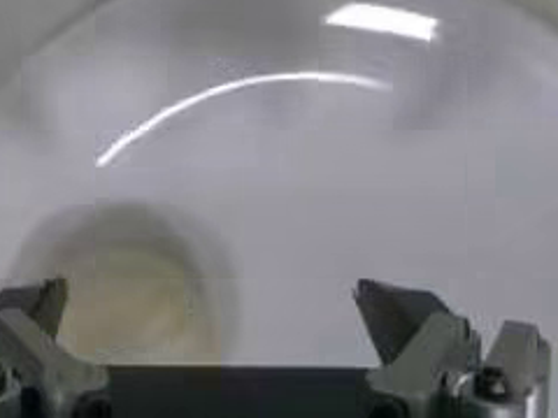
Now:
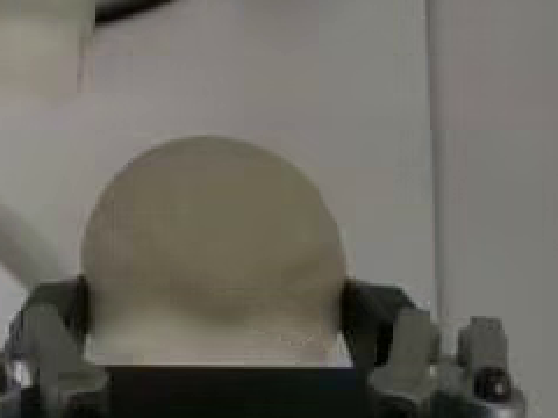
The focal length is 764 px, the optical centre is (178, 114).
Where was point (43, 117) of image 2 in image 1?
out of view
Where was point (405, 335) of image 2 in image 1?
on the gripper
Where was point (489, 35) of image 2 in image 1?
out of view
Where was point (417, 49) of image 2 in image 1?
out of view
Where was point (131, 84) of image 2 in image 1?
out of view
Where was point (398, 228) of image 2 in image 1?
out of view
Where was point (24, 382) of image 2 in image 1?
on the gripper
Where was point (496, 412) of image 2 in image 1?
on the gripper
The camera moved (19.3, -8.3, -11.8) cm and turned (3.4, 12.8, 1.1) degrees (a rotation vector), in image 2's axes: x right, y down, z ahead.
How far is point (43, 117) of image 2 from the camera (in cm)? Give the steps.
In image 1: out of view, so can't triangulate
Estimated depth: about 48.3 cm
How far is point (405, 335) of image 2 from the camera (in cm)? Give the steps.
In image 1: it moves with the camera, so can't triangulate
Estimated depth: about 18.2 cm
